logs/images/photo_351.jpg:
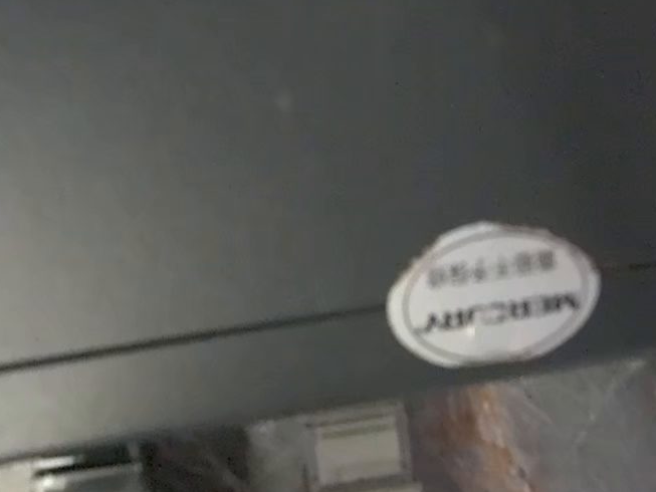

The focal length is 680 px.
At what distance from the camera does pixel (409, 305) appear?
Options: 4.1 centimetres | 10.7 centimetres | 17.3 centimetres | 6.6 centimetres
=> 6.6 centimetres
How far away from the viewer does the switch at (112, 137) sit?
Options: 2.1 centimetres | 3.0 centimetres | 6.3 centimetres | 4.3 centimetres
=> 6.3 centimetres
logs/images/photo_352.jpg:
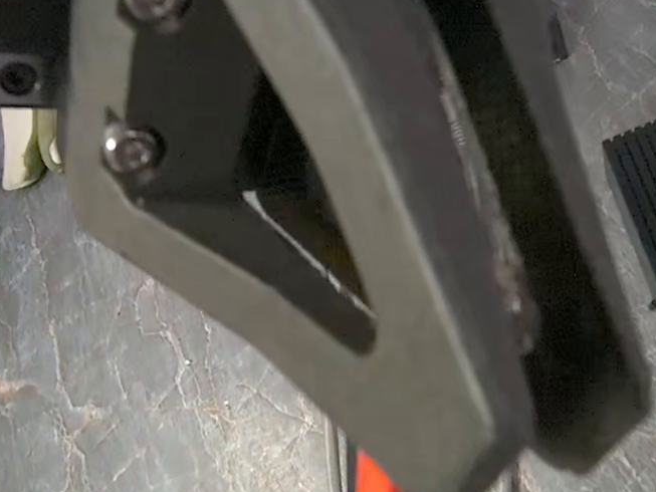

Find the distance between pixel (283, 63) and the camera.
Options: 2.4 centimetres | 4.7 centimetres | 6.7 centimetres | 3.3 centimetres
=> 6.7 centimetres
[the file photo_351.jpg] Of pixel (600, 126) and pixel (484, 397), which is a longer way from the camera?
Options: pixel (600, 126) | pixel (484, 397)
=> pixel (484, 397)
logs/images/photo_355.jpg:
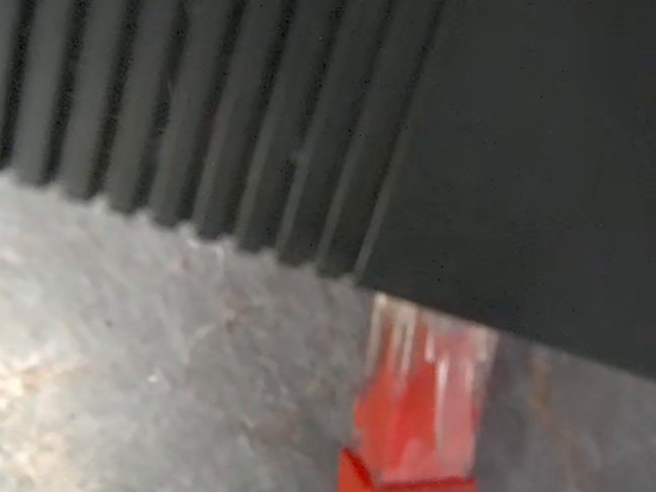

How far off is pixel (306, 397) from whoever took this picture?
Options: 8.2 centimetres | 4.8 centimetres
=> 8.2 centimetres
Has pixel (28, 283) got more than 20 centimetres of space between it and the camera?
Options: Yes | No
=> No
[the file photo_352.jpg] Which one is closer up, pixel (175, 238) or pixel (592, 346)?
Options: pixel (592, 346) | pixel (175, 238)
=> pixel (592, 346)
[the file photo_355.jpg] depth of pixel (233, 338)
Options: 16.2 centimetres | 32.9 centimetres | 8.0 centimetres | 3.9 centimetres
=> 8.0 centimetres
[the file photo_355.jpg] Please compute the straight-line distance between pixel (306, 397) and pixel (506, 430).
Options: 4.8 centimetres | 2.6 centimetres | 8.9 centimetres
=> 2.6 centimetres
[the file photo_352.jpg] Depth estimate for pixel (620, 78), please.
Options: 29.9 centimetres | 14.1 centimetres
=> 29.9 centimetres
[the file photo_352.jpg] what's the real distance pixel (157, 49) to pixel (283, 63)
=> 2.6 centimetres
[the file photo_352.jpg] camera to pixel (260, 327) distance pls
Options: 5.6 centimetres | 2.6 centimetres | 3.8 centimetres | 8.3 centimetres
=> 8.3 centimetres
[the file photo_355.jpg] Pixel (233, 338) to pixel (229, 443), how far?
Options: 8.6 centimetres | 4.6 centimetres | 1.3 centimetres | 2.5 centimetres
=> 1.3 centimetres
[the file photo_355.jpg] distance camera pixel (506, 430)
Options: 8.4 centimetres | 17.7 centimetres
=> 8.4 centimetres
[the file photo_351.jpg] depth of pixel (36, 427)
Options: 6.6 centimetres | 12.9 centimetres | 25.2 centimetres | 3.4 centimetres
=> 6.6 centimetres
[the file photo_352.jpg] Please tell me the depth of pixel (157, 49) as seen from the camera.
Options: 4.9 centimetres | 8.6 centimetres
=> 8.6 centimetres
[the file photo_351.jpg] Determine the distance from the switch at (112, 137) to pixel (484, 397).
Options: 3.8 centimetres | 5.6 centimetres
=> 5.6 centimetres
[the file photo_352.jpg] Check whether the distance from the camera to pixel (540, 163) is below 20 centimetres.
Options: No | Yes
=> Yes
